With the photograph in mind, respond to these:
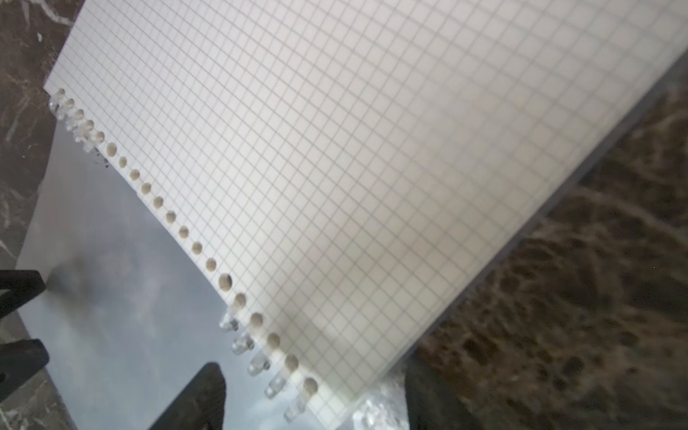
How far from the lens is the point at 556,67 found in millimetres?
84

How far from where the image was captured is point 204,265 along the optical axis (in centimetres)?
12.6

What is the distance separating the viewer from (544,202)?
88 mm

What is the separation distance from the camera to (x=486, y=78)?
89 mm

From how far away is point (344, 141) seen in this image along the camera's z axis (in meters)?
0.101

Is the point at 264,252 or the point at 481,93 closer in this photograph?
the point at 481,93

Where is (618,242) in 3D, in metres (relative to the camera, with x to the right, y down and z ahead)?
(0.068, 0.006, 0.083)

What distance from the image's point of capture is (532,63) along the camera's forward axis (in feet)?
0.281

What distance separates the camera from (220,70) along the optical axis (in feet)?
0.373

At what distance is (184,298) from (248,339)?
0.128 ft

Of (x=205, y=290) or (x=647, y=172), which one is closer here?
(x=647, y=172)

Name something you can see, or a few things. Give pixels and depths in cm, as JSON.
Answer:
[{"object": "grid page", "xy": [350, 151], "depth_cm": 10.0}]

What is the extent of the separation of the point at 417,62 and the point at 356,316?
0.258 feet

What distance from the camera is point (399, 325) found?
0.101 meters

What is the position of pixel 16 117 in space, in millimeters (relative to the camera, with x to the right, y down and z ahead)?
(-222, -62, 179)

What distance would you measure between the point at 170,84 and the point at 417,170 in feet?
0.360

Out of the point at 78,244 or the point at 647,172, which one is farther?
the point at 78,244

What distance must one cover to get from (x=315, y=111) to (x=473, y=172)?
2.08 inches
